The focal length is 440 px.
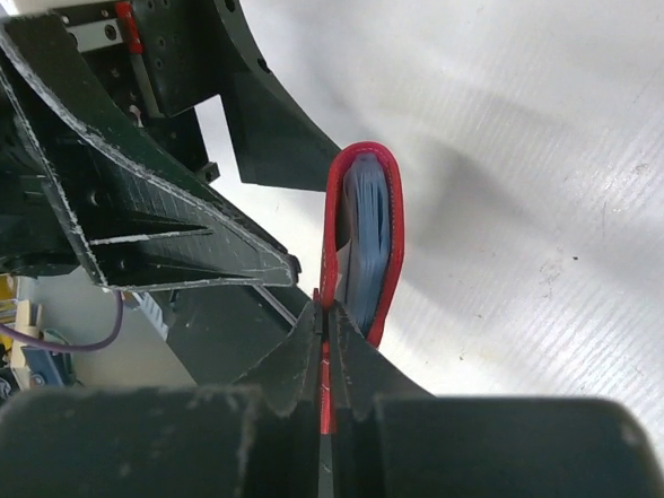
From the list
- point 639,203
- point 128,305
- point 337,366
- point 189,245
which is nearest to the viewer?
point 337,366

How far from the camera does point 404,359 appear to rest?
11.09 inches

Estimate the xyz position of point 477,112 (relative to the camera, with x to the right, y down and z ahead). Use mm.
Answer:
(78, -73, 237)

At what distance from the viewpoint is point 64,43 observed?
0.14 meters

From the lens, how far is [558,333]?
0.727 feet

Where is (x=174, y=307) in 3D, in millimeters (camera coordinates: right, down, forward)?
(-157, 59, 438)

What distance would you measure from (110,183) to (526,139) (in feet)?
0.64

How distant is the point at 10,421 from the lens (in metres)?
0.03

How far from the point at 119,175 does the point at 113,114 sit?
0.02 metres

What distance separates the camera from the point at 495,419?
0.105ft

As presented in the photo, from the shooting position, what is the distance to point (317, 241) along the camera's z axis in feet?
1.04

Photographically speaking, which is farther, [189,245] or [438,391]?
[438,391]

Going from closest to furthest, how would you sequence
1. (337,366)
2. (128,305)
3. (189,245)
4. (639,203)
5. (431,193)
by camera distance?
(337,366), (189,245), (639,203), (431,193), (128,305)

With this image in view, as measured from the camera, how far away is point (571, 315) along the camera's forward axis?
21.7 cm

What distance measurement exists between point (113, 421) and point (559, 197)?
22.7 cm

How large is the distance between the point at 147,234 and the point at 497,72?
18.8cm

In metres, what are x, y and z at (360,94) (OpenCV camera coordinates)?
(0.018, -0.099, 0.282)

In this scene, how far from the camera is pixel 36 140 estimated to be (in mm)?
146

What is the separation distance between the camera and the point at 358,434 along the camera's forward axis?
43 millimetres

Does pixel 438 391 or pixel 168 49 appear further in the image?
pixel 438 391

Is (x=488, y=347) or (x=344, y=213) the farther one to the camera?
(x=488, y=347)

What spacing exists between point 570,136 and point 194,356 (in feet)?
1.20

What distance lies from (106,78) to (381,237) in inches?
5.46
